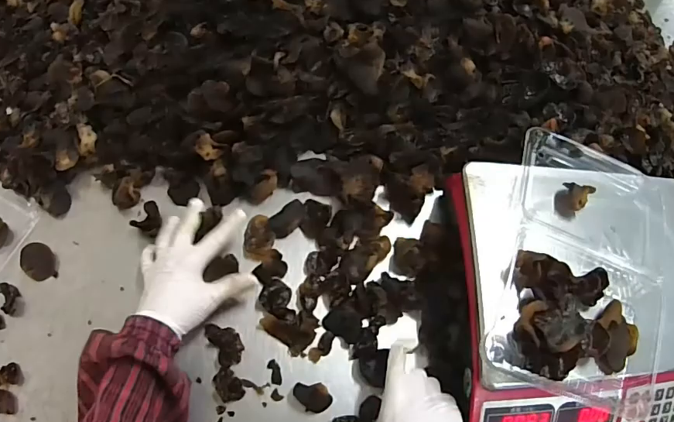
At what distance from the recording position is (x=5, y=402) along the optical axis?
413 mm

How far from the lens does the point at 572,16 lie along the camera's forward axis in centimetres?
55.6

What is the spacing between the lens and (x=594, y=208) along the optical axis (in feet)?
1.495

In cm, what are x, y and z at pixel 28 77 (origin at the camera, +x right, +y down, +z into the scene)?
(-48.6, -22.3, 62.3)

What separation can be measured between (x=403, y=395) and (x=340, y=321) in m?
0.116

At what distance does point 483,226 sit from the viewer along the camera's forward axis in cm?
43.9

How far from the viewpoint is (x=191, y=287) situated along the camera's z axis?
0.439 m

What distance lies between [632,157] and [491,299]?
13.74 inches

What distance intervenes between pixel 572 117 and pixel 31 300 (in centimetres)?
71.0

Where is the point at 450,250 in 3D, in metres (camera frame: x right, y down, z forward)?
(0.126, 0.043, 0.516)

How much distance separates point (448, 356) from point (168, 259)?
1.006 feet

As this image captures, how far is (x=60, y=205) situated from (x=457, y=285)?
1.630 feet

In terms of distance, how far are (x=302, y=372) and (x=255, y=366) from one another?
0.049 meters

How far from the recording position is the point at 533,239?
0.434 m

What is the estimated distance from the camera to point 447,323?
48.6cm

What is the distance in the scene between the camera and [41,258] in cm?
50.2

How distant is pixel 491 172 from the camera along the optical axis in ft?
1.512

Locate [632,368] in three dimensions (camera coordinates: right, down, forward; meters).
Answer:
(0.285, 0.142, 0.371)
